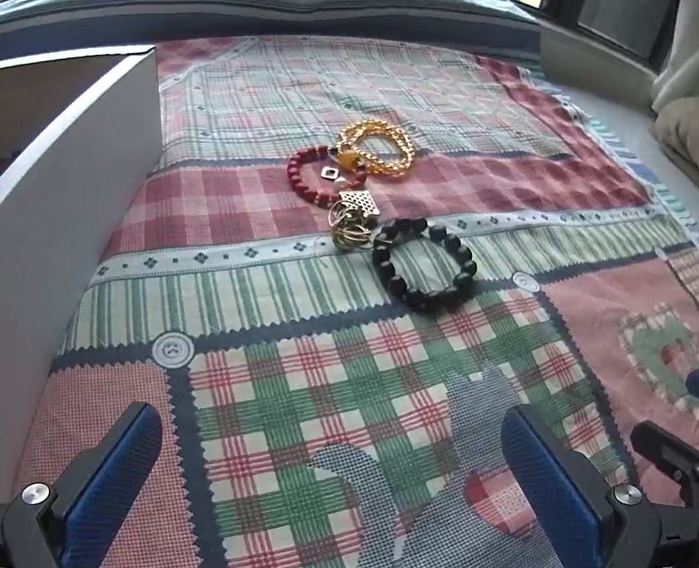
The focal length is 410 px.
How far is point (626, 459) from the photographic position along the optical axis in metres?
0.204

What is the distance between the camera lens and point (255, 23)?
1.676 feet

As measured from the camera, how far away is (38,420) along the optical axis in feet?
0.520

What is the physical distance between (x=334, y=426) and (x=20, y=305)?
0.555 ft

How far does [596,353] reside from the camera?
25.4 centimetres

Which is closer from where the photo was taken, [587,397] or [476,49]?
[587,397]

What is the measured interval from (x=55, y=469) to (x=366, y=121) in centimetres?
38.7

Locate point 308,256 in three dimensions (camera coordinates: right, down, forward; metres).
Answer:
(-0.027, -0.018, 0.268)

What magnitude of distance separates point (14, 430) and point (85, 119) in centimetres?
17.2

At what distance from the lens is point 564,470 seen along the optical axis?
7.8cm

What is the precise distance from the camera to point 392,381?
0.724 ft

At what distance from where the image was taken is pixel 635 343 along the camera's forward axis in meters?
0.268

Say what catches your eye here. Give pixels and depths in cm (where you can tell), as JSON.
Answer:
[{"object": "gold bead strand", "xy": [377, 148]}, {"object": "patchwork cloth", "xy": [333, 382], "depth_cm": 21.3}, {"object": "open white box", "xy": [23, 264], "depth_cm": 14.6}, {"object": "red bead bracelet", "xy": [327, 178]}, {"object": "black bead bracelet", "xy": [424, 265]}]

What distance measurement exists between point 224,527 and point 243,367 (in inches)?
3.37

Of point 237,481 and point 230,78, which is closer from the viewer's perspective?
point 237,481

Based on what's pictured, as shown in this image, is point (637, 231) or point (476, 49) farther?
point (476, 49)

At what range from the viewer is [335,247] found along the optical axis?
0.279 m

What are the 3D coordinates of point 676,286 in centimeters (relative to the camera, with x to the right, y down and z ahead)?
(36.2, 0.1, 34.2)
